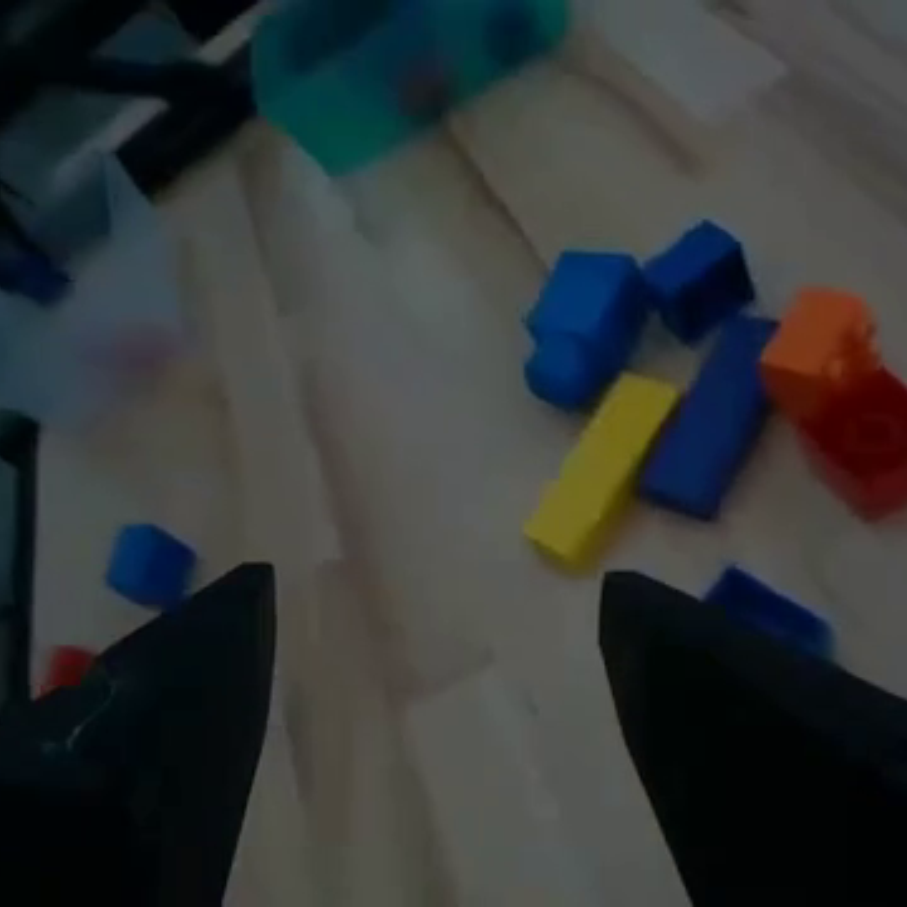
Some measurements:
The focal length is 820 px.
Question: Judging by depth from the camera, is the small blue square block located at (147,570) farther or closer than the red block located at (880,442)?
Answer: farther

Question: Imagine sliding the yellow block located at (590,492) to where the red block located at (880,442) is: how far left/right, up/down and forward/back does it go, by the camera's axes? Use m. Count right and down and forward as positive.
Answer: [0.072, -0.017, -0.053]

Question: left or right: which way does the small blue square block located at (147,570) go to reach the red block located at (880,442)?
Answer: right

